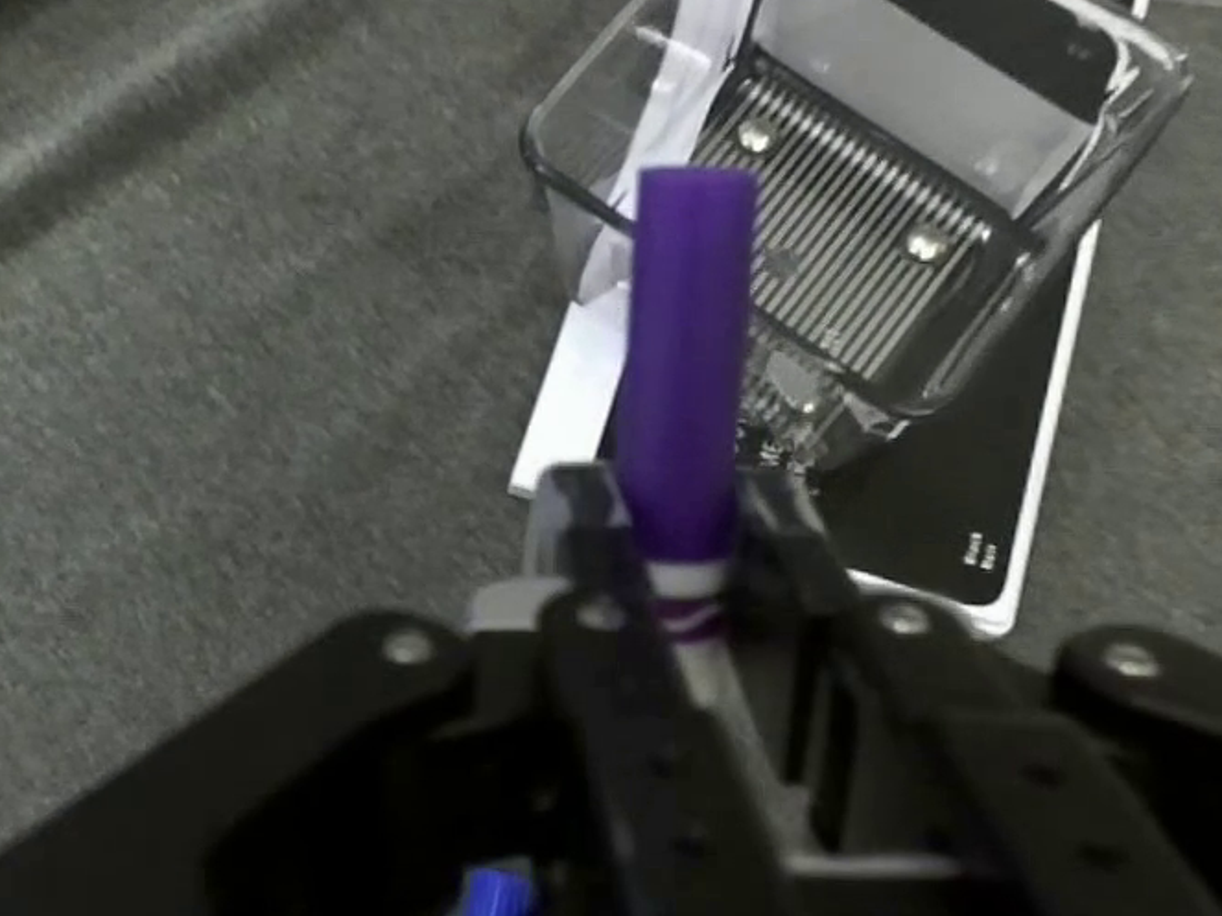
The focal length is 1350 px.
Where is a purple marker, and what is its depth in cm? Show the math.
Position in the image: (690, 284)
Endpoints: (669, 601), (694, 168)
Size in pixels = sqrt((694 - 669)**2 + (601 - 168)**2) = 434 px
Real size ~ 5.0 cm
Depth = focal length * real size / size in pixels = 1350 * 5.0 / 434 = 15.6 cm
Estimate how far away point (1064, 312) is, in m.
0.342
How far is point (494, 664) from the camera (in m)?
0.127
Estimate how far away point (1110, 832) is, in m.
0.091
